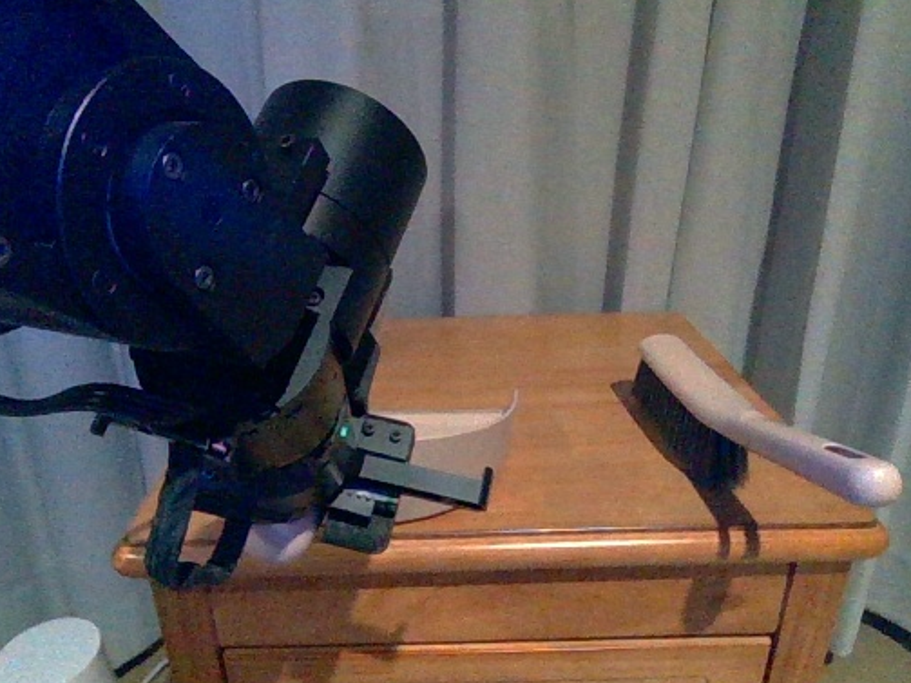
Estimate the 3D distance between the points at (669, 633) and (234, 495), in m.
0.363
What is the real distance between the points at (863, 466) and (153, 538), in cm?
31.9
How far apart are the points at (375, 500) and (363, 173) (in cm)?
14.6
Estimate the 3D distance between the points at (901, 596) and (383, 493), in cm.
96.5
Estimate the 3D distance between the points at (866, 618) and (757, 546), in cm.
65.3
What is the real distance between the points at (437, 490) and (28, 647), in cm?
77.8
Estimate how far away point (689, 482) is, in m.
0.490
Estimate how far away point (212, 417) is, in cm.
19.1
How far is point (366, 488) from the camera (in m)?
0.303
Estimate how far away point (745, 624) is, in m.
0.489
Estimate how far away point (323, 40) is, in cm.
71.3
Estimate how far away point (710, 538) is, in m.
0.456
